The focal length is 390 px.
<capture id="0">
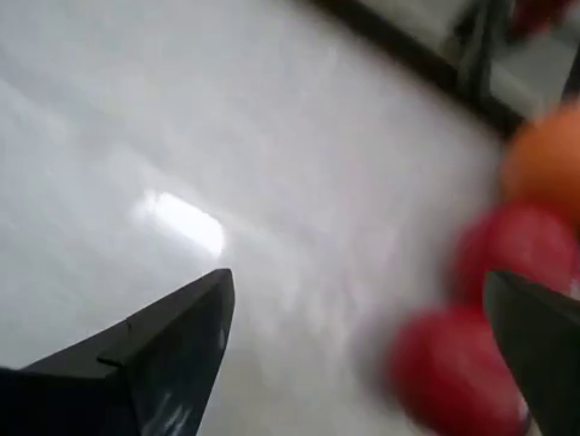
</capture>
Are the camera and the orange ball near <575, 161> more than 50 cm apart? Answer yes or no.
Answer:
no
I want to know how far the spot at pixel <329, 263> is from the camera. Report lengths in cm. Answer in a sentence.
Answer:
The spot at pixel <329, 263> appears at a camera distance of 24.0 cm.
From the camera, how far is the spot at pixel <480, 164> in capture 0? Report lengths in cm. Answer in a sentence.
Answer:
Looking through the camera, the spot at pixel <480, 164> in capture 0 is about 28.2 cm away.
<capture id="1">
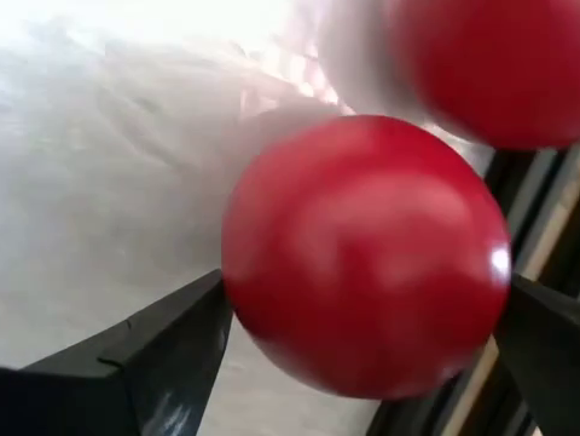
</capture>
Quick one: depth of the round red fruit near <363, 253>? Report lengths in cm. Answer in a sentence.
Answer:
Along the camera's viewing axis, the round red fruit near <363, 253> is 7.4 cm out.
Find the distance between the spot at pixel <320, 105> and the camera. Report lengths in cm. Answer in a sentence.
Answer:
Along the camera's viewing axis, the spot at pixel <320, 105> is 12.1 cm out.
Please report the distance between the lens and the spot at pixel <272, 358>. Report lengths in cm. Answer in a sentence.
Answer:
The camera is separated from the spot at pixel <272, 358> by 9.0 cm.
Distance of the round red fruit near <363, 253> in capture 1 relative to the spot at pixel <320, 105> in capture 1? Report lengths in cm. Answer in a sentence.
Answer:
The straight-line distance between the spot at pixel <320, 105> in capture 1 and the round red fruit near <363, 253> in capture 1 is 6.3 cm.
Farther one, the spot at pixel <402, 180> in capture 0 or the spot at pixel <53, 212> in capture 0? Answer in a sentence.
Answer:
Looking at the spot at pixel <402, 180> in capture 0 and the spot at pixel <53, 212> in capture 0, the one further back is the spot at pixel <402, 180> in capture 0.
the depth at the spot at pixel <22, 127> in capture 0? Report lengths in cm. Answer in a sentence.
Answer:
The range from the camera to the spot at pixel <22, 127> in capture 0 is 23.2 cm.
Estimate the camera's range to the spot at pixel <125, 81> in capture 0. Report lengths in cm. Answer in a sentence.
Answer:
Along the camera's viewing axis, the spot at pixel <125, 81> in capture 0 is 25.2 cm out.
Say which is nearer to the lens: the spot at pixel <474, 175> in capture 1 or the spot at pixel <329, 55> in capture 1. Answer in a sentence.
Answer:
Of the spot at pixel <329, 55> in capture 1 and the spot at pixel <474, 175> in capture 1, the one nearer the lens is the spot at pixel <474, 175> in capture 1.
